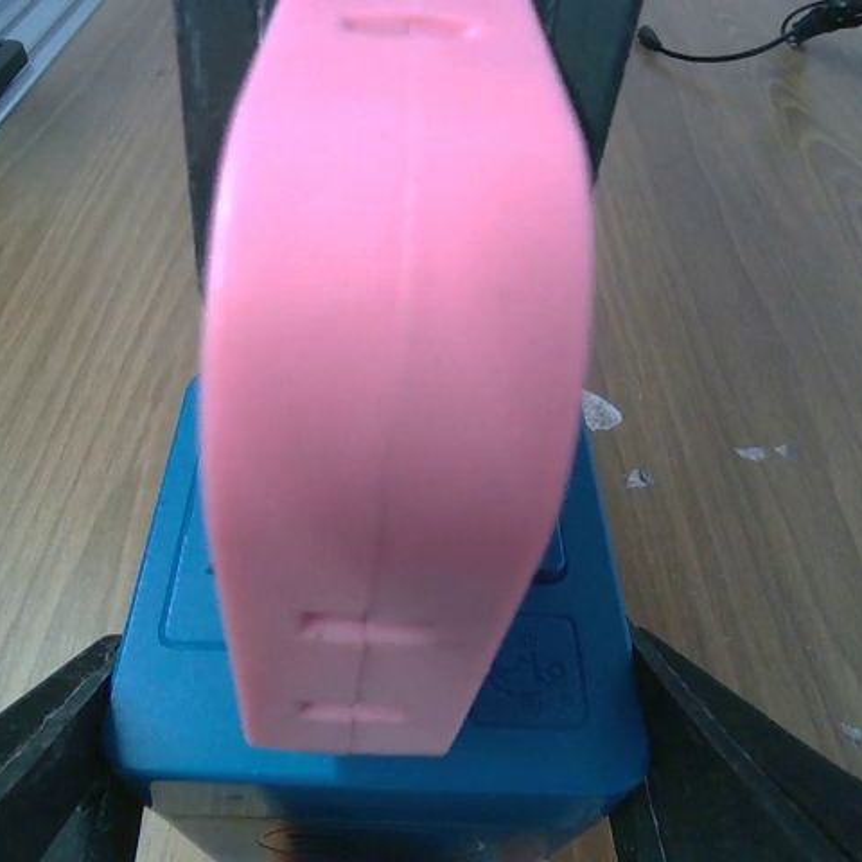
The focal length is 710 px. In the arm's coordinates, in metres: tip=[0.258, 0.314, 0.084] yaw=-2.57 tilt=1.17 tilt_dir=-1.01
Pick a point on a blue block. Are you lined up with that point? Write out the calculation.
Blue block: pixel (548, 753)
Spot straight below the gripper: (372, 675)
Offset right in the image ≈ 0.018 m
Offset up in the image ≈ -0.015 m
Image right, in the arm's axes = (cos(yaw), sin(yaw)) = (cos(-2.57), sin(-2.57)) = (-0.841, -0.541)
Image up, in the arm's axes = (-sin(yaw), cos(yaw)) = (0.541, -0.841)
Move = offset right * image right + offset up * image up = 0.018 * (-0.841, -0.541) + (-0.015) * (0.541, -0.841) = (-0.023, 0.003) m
New position = tip + move = (0.258, 0.314) + (-0.023, 0.003) = (0.235, 0.317) m
Length of the move = sqrt((-0.023)^2 + 0.003^2) = 0.023 m
Lined up (within 0.02 m)? 0.023 >= 0.02, so no
